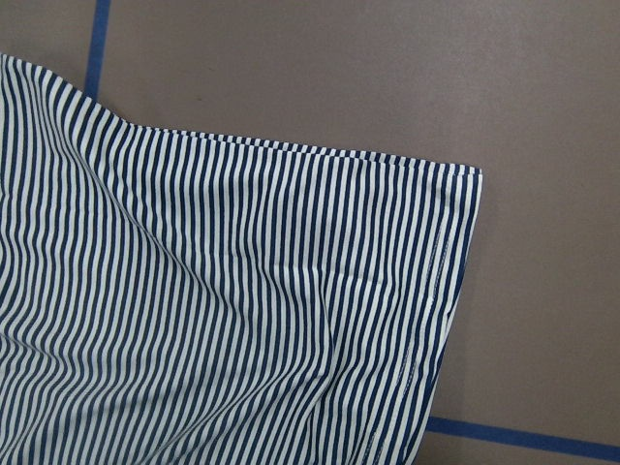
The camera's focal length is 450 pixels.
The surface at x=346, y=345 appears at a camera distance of 28.0 cm.
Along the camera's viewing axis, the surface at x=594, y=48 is 28.0 cm out.
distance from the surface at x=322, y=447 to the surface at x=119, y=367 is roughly 13.8 cm
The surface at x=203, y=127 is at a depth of 29.4 cm.
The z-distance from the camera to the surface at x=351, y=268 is 28.2 cm.
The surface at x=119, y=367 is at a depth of 28.8 cm.
